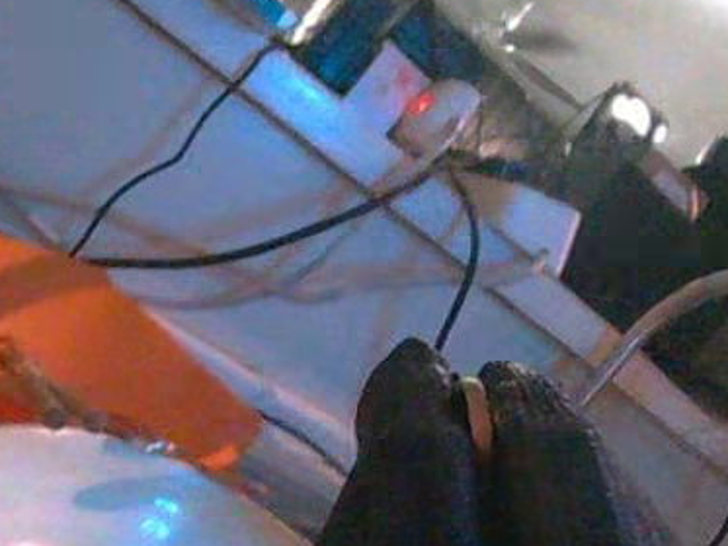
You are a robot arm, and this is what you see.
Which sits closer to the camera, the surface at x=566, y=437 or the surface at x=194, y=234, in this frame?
the surface at x=566, y=437

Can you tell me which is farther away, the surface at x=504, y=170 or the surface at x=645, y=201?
the surface at x=645, y=201

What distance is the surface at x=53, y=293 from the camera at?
about 17.9in

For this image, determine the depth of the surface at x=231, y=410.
about 17.4in

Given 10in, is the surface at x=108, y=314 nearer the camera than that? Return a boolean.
false

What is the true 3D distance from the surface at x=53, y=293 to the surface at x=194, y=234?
about 5.5in

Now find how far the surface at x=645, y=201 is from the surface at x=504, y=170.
about 8.7in

